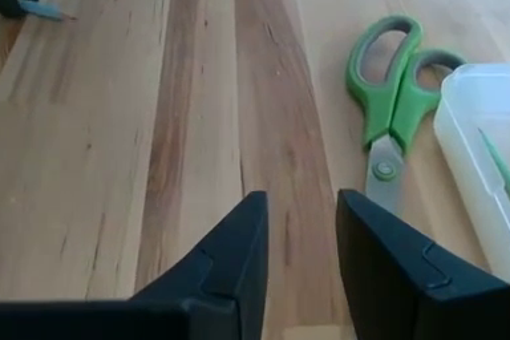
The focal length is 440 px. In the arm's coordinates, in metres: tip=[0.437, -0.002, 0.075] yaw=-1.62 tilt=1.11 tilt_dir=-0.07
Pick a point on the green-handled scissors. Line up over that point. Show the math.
Green-handled scissors: pixel (397, 73)
Where the gripper would land: (276, 321)
Offset right in the image ≈ 0.072 m
Offset up in the image ≈ 0.134 m
Image right, in the arm's axes = (cos(yaw), sin(yaw)) = (cos(-1.62), sin(-1.62)) = (-0.049, -0.999)
Image up, in the arm's axes = (-sin(yaw), cos(yaw)) = (0.999, -0.049)
Move = offset right × image right + offset up × image up = 0.072 × (-0.049, -0.999) + 0.134 × (0.999, -0.049) = (0.130, -0.078) m
Target = tip + move = (0.437, -0.002) + (0.130, -0.078) = (0.567, -0.080) m
Length of the move = √(0.130² + (-0.078)²) = 0.152 m
Lined up already (within 0.02 m)? 0.152 ≥ 0.02, so no
